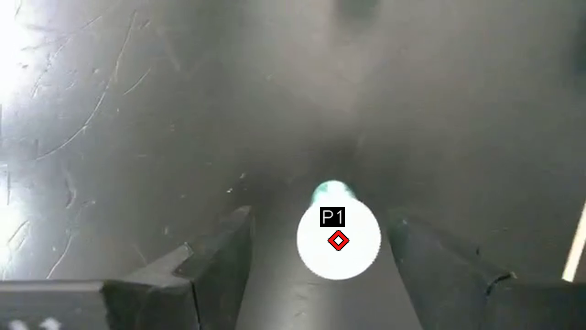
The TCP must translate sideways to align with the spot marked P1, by 3 millimetres to the right.
